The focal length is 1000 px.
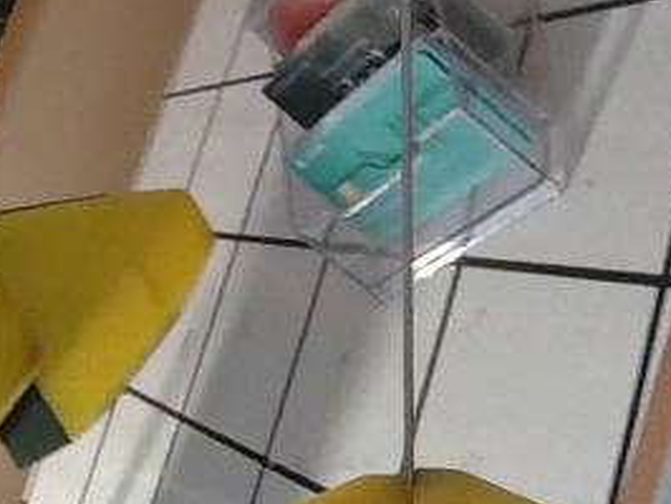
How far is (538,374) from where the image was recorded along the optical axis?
32.8 cm

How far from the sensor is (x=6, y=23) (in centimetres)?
76.1

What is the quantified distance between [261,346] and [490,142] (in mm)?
193

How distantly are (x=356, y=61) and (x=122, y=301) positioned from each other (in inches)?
7.53

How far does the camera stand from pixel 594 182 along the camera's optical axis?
1.088 feet

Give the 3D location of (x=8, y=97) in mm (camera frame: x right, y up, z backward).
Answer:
(-248, 119, -764)

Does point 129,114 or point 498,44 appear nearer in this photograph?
point 498,44

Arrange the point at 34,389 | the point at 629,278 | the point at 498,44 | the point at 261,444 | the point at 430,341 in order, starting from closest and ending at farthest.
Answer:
the point at 34,389, the point at 629,278, the point at 498,44, the point at 430,341, the point at 261,444

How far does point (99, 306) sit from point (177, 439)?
324mm

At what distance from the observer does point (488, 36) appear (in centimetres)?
35.6

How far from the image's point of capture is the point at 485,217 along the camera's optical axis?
364 mm

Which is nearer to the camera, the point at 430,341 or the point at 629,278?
the point at 629,278

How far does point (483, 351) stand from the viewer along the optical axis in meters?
0.354

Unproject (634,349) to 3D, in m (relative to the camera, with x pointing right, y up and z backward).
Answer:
(0.089, -0.029, -0.297)

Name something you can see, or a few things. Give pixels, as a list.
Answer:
- box (399, 89)

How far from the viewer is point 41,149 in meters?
0.775

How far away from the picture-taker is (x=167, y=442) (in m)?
0.546

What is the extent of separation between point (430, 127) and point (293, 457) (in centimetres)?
16.9
